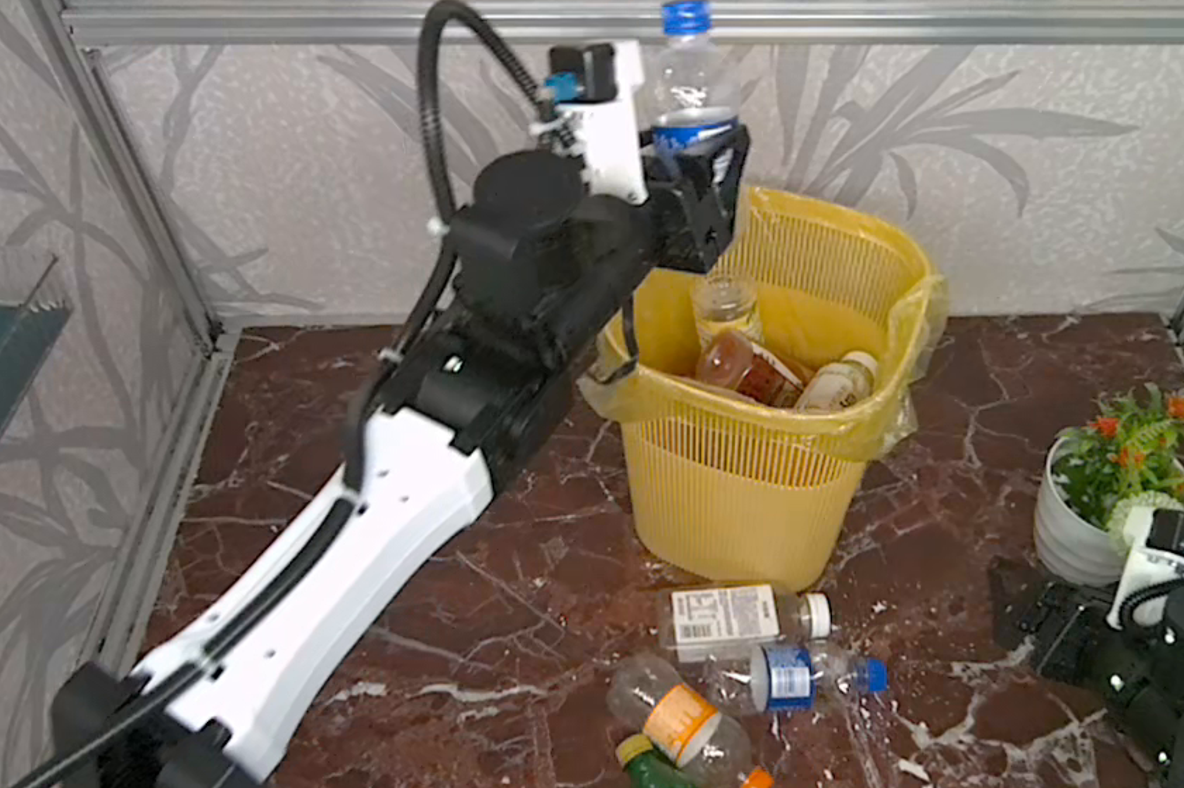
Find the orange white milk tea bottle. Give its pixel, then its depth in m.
(839, 386), 0.931 m
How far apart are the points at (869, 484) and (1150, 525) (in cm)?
37.8
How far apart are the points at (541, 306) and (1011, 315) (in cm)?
85.8
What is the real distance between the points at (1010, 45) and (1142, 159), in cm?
21.7
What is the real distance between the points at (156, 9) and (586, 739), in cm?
76.8
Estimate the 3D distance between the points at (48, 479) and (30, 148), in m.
0.306
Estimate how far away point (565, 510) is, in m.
1.068
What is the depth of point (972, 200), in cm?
114.9
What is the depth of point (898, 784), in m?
0.886
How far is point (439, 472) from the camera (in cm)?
51.2
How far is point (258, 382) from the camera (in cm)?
118.3
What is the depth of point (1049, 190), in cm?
114.2
